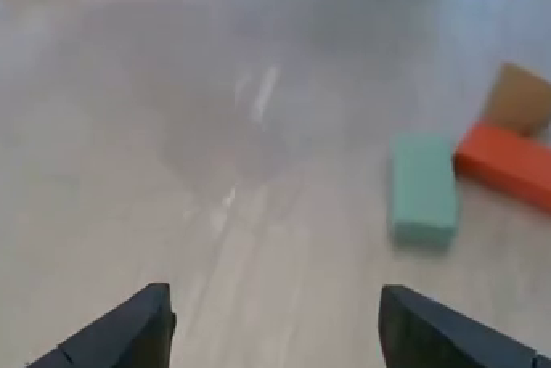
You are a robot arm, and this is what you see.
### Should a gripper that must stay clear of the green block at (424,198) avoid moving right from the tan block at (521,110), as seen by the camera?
no

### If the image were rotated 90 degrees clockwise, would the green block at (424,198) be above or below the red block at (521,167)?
above

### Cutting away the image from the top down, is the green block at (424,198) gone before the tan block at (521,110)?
no

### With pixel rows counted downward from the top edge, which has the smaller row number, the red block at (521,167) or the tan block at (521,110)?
the tan block

